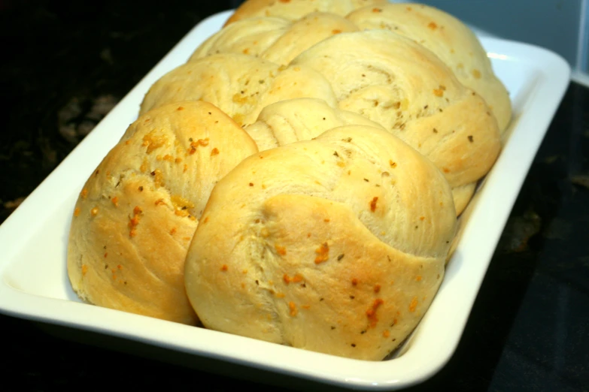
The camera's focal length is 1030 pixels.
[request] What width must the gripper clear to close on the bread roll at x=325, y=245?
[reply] roughly 10.0 centimeters
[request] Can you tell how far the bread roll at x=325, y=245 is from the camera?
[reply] Depth: 36.3 centimeters.
